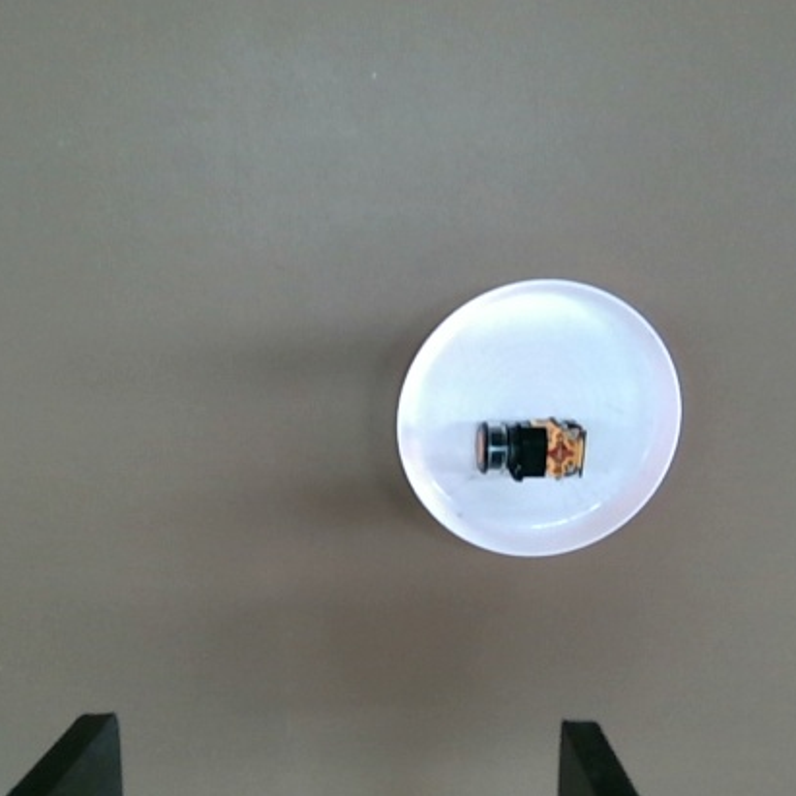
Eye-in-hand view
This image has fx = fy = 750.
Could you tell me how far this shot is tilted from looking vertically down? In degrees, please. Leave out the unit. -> 12
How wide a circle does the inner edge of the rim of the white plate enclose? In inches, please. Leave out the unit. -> 7
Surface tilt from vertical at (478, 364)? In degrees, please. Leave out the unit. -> 85
